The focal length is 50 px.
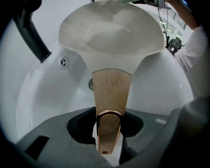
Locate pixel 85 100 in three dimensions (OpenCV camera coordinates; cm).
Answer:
(-6.7, 6.0, 15.9)

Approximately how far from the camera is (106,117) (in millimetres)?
60

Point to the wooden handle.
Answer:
[111,93]

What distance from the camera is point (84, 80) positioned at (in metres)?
0.176

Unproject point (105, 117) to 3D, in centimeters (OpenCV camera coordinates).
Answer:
(0.0, 4.8, 6.0)

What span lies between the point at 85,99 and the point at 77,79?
0.074m

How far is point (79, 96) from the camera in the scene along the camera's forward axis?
0.151 m

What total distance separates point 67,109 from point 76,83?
0.284 ft

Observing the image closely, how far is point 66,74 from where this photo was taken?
4.56 inches

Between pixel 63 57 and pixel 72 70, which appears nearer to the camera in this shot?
pixel 63 57

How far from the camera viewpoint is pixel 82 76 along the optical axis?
6.49 inches

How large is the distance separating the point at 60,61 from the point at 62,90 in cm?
7.6

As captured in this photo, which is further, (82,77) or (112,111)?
(82,77)

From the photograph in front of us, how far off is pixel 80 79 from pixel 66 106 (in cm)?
9.9

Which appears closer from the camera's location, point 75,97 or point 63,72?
point 63,72

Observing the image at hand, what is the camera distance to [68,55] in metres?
0.108

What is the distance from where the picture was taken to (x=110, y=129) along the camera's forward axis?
0.204 feet

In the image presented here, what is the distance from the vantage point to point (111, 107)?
61mm
